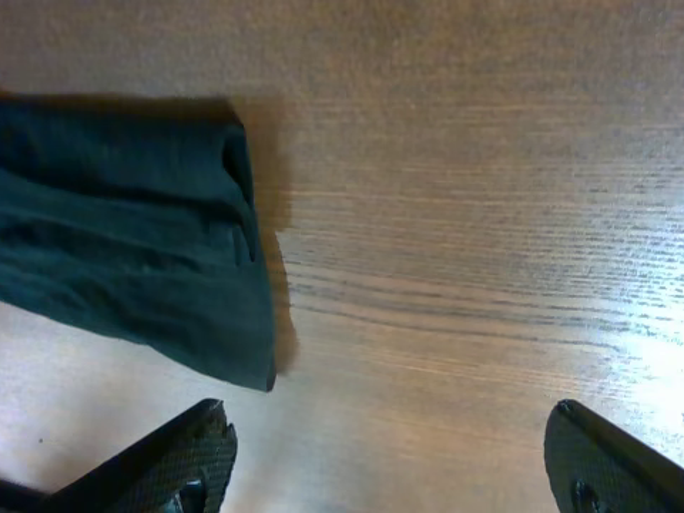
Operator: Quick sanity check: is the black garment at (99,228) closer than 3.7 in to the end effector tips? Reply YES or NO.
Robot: NO
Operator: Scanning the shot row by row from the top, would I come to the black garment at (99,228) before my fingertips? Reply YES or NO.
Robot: YES
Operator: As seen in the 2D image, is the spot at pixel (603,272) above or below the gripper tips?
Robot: above
